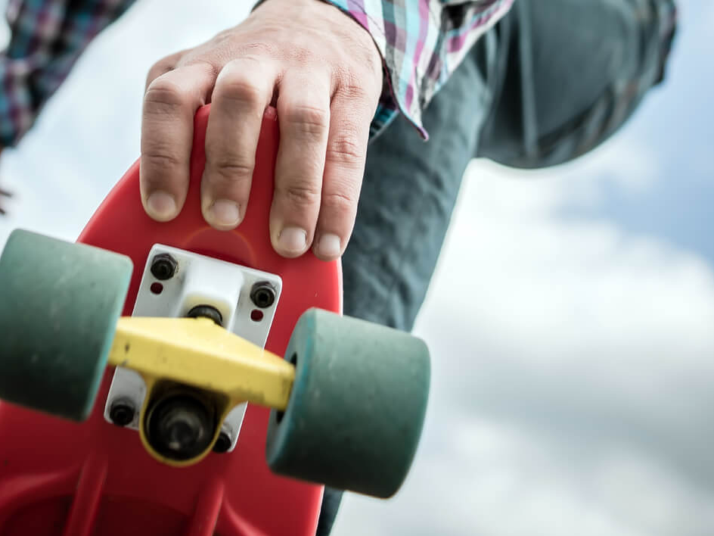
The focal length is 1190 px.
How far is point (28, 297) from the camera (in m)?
0.41
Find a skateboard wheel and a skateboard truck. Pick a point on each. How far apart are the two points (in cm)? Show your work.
Skateboard wheel: pixel (48, 324), depth ≈ 40.9 cm
Skateboard truck: pixel (196, 355), depth ≈ 42.0 cm
Difference in the image plane ≈ 5.1 cm
Depth difference = 42.0 - 40.9 = 1.1 cm
Total distance = √(difference in the image plane² + depth difference²) = √(5.1² + 1.1²) = 5.2 cm
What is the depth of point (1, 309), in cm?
41.0
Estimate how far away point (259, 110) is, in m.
0.46
